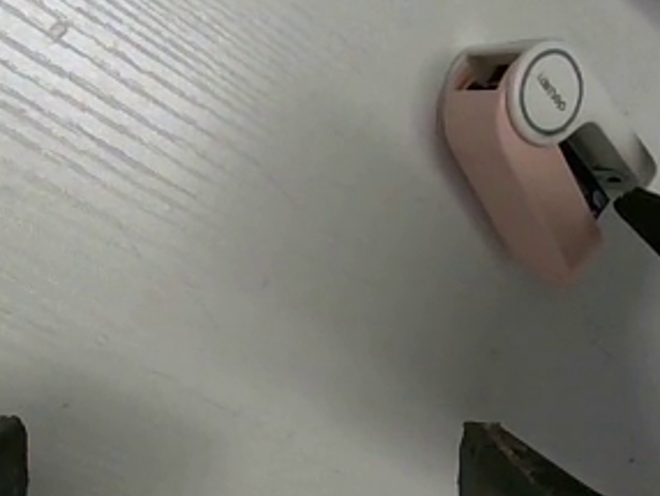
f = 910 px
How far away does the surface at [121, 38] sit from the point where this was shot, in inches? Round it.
8 inches
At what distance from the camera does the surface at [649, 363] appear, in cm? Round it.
31 centimetres
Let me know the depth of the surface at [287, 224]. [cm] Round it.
23 centimetres
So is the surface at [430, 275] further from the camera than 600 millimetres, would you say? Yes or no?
no
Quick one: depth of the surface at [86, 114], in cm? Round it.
20 centimetres
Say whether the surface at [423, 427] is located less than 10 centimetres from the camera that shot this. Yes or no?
no
